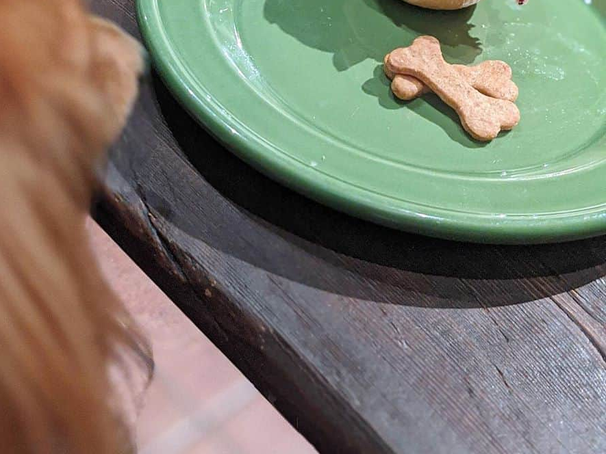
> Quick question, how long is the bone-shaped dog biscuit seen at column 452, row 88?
Approximately 5.8 cm.
